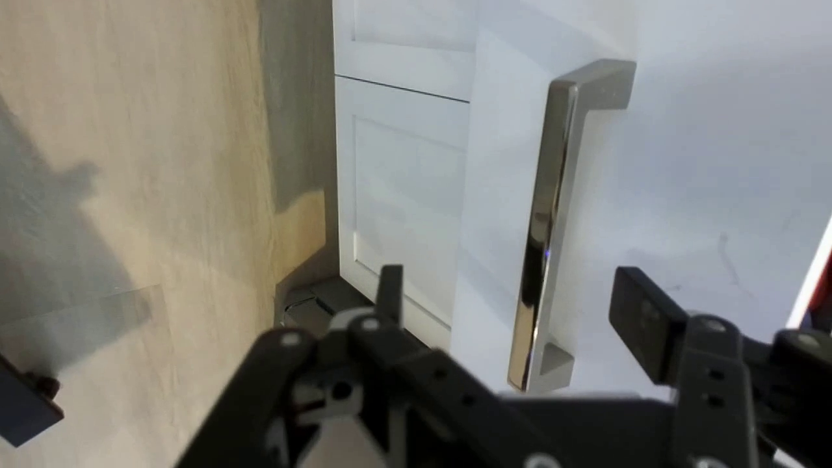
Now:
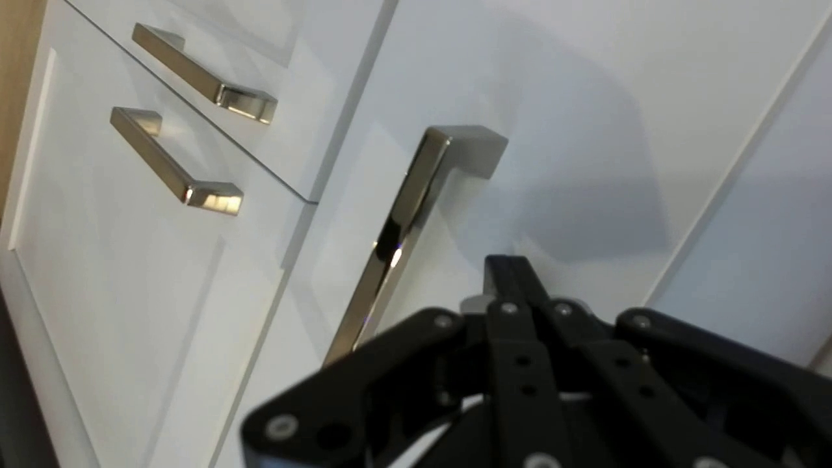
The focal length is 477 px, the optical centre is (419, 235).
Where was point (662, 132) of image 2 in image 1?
out of view
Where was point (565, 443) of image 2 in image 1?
on the gripper
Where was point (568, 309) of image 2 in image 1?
on the gripper
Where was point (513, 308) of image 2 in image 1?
on the gripper
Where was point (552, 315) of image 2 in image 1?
on the gripper
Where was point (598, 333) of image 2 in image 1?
on the gripper
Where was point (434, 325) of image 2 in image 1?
on the gripper
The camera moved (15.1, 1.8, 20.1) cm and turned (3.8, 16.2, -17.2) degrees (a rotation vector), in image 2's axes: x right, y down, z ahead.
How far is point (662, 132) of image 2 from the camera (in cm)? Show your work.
In image 1: out of view, so can't triangulate
Depth ≈ 15.1 cm
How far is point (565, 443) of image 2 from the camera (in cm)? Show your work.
In image 1: it moves with the camera, so can't triangulate
Depth ≈ 7.3 cm
